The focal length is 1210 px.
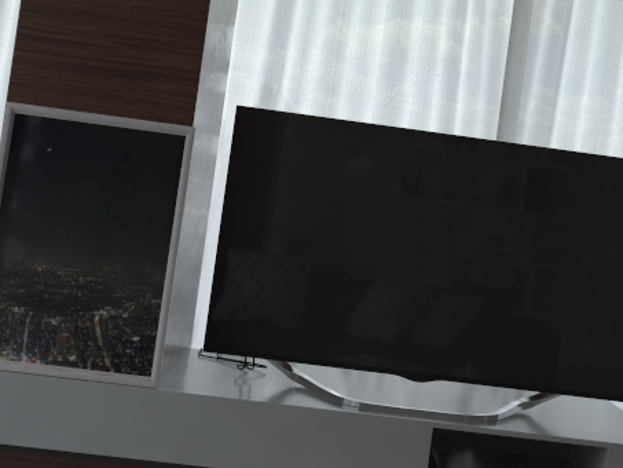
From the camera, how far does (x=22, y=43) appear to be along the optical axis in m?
3.32

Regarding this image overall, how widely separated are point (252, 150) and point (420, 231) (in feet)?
1.74

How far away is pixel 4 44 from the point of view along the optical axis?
487 centimetres

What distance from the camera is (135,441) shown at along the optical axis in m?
3.30

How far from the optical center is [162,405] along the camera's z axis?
10.8 feet

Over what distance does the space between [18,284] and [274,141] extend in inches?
31.0

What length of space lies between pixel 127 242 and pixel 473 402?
1165mm

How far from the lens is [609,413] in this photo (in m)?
3.80

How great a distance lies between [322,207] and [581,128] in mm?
1747

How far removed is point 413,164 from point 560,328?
64cm

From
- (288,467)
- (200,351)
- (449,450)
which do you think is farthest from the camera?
(200,351)

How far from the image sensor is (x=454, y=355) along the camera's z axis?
3.49 meters

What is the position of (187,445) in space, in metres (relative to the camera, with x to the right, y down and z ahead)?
(-0.32, 0.55, 3.30)

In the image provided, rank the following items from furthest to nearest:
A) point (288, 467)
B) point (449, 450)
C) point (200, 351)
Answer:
point (200, 351) > point (449, 450) > point (288, 467)

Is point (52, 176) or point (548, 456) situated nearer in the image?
point (52, 176)

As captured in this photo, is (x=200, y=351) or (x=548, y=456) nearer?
(x=548, y=456)

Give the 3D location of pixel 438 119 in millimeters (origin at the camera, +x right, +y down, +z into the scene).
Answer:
(508, -461, 4835)

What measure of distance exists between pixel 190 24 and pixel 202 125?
356 mm

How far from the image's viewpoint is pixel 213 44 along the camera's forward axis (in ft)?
11.6

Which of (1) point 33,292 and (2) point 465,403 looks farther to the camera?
(2) point 465,403

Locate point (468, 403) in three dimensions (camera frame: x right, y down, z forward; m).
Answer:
(0.47, 0.51, 3.66)

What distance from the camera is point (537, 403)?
3624mm

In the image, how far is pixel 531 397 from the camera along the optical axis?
11.9ft
